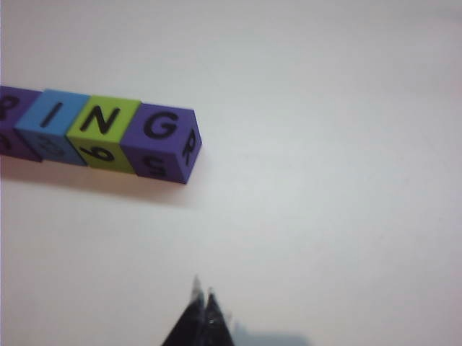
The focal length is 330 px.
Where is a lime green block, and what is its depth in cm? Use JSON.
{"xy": [97, 131], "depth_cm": 28.3}
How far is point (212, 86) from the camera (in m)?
0.378
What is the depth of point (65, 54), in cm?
43.0
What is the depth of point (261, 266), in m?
0.259
